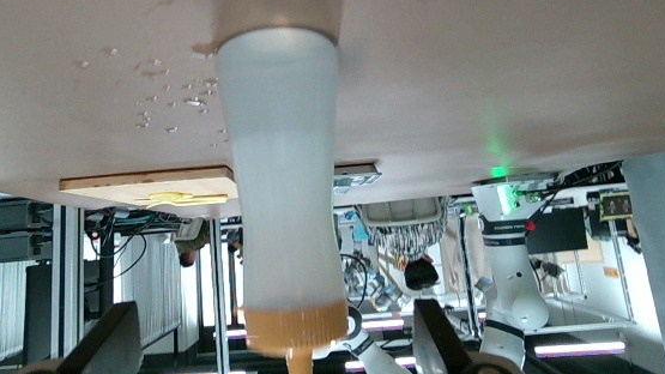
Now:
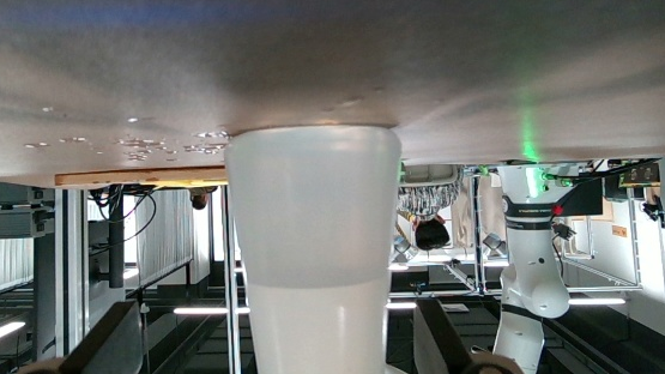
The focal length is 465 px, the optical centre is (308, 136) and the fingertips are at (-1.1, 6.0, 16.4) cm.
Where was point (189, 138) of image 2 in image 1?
[187, 60]
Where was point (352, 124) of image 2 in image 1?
[304, 27]
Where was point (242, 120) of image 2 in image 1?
[224, 18]
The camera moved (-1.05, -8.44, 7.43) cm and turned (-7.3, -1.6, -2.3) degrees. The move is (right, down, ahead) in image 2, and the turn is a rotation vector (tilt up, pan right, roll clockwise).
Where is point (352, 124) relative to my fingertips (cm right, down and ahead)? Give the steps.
Match in image 1: (304, 27)
Lens distortion: small
Without the rotation = (304, 27) rotated by (7.3, 1.6, 2.3) degrees = (323, -38)
Shift in y = -38 - 124 = -162 px
Pixels from centre = -38 - 136 = -174 px
Depth = (focal length · move down - pixels from centre · move ahead) / shift = (465 · (-8.44) - (-174) · 7.43) / (-162) = (-3924.6 - (-1292.82)) / (-162) = -2631.78 / (-162) = 16.2 cm
Right of the camera = (x - centre x) · depth / focal length = (352 - 308) · 16.2 / 465 = 1.5 cm
Down from the camera = (y - centre y) · depth / focal length = (124 - 136) · 16.2 / 465 = -0.4 cm
From the fingertips = (right, down, depth) - fingertips = (1.5, -0.4, 16.2) - (-1.1, 6.0, 16.4) = (2.6, -6.4, -0.2) cm
Between the fingers? no
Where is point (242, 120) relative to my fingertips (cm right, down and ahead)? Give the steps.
Match in image 1: (224, 18)
Lens distortion: small
Without the rotation = (224, 18) rotated by (7.3, 1.6, 2.3) degrees = (240, -50)
Shift in y = -50 - 120 = -170 px
Pixels from centre = -50 - 136 = -186 px
Depth = (focal length · move down - pixels from centre · move ahead) / shift = (465 · (-8.44) - (-186) · 7.43) / (-170) = (-3924.6 - (-1381.98)) / (-170) = -2542.62 / (-170) = 15.0 cm
Right of the camera = (x - centre x) · depth / focal length = (242 - 308) · 15.0 / 465 = -2.1 cm
Down from the camera = (y - centre y) · depth / focal length = (120 - 136) · 15.0 / 465 = -0.5 cm
From the fingertips = (right, down, depth) - fingertips = (-2.1, -0.5, 15.0) - (-1.1, 6.0, 16.4) = (-1.0, -6.5, -1.4) cm
Between the fingers? no
